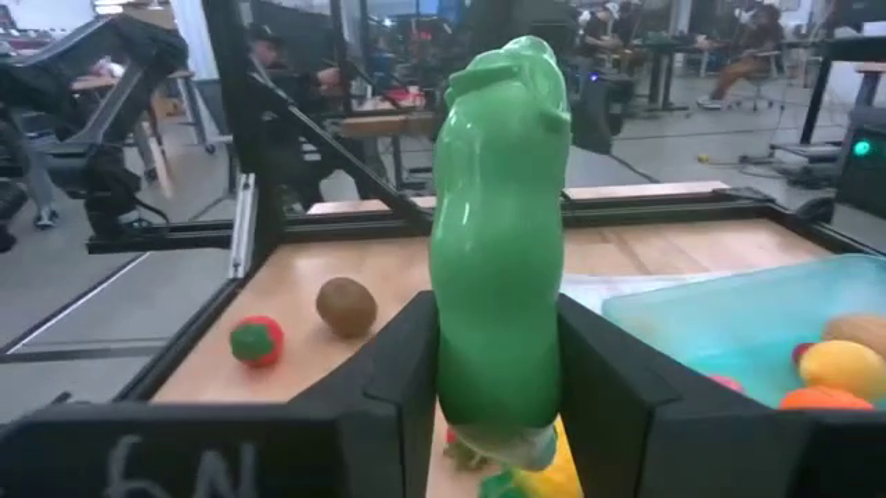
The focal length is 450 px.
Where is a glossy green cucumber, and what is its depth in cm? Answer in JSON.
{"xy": [500, 237], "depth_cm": 8.6}
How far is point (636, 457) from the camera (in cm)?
6.1
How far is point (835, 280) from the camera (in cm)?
38.0
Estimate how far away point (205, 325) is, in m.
0.465
